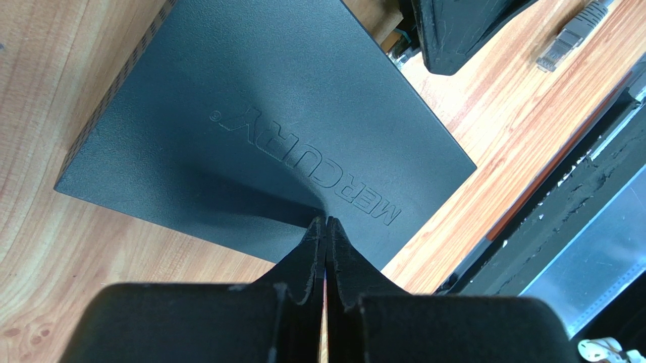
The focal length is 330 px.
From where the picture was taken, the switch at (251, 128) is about 11.3 centimeters away.
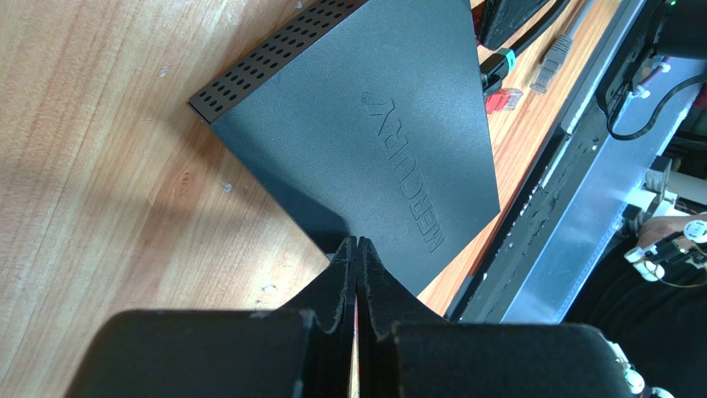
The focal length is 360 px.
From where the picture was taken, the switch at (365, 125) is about 12.6 centimeters away.
